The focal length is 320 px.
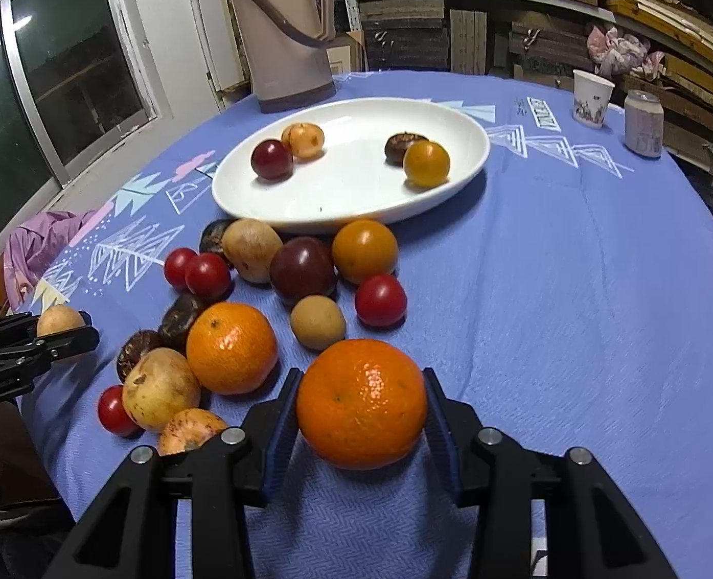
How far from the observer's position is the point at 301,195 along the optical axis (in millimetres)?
260

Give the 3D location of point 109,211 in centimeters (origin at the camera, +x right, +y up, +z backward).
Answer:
(-38.2, 12.4, -36.3)

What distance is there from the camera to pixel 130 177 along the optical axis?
1.061 meters

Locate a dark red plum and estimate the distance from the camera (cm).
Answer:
[272,160], 26.5 cm

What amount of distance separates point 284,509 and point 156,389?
0.268 feet

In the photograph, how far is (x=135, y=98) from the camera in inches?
39.10

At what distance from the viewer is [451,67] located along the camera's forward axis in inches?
43.73

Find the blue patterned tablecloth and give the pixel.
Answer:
(570, 295)

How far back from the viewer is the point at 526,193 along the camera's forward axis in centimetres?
23.2

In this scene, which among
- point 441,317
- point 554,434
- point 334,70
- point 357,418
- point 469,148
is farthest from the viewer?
point 334,70

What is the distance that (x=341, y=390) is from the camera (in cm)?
9.1

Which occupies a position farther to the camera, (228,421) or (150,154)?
(150,154)

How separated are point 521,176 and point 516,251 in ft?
0.365

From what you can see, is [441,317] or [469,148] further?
[469,148]

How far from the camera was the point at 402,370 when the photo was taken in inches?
3.77

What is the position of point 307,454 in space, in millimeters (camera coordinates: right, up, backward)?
(-22, -75, -128)

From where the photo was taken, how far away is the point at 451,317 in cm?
16.6

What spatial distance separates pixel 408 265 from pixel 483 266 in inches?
1.90

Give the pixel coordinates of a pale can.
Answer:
(644, 124)

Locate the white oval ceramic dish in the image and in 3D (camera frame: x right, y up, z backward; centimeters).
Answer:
[345, 198], at (-0.9, 7.3, -24.6)

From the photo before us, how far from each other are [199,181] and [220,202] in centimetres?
17.5
